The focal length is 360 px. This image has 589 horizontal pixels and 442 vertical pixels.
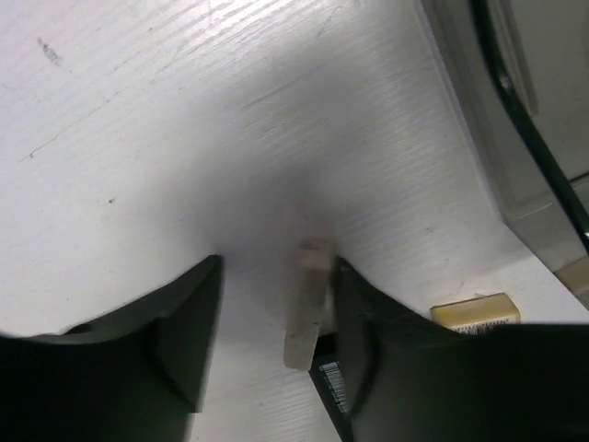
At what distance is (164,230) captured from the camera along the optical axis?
145 mm

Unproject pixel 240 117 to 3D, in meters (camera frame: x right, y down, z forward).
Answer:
(-0.016, -0.036, 0.123)

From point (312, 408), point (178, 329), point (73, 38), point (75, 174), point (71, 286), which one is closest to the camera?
point (178, 329)

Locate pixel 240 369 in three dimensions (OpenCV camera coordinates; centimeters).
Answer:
(-2.4, 7.3, 18.1)

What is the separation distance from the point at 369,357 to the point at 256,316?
9.8cm

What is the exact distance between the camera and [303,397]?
189 millimetres

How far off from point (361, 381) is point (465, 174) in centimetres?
8.6

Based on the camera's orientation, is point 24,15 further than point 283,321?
No

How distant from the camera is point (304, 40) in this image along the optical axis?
0.366 feet

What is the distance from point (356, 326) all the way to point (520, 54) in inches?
3.83

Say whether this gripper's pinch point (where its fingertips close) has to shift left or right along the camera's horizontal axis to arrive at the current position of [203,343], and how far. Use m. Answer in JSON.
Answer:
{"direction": "left", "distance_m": 0.022}

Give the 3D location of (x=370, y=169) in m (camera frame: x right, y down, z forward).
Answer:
(0.030, -0.020, 0.130)

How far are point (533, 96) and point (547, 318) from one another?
0.332 ft

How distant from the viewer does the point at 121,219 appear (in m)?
0.143

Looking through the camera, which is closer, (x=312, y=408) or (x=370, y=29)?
(x=370, y=29)

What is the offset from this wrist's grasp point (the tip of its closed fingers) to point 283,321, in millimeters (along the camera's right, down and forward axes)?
(4, 28, 16)

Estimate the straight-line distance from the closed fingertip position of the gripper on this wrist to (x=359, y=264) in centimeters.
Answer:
3.5

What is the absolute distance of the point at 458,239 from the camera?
5.61 inches

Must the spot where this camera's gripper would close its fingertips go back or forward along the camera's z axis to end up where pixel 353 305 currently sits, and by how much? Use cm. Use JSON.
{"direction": "back", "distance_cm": 5.6}

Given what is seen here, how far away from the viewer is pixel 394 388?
0.181 feet

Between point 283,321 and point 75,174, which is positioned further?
point 283,321

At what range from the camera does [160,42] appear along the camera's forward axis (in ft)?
0.370

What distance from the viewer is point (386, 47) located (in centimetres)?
11.2

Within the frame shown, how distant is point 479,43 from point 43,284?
184 millimetres

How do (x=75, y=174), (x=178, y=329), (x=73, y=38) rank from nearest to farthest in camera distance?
(x=178, y=329) → (x=73, y=38) → (x=75, y=174)

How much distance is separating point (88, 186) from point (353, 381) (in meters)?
0.117

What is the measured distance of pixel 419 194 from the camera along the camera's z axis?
0.440 feet
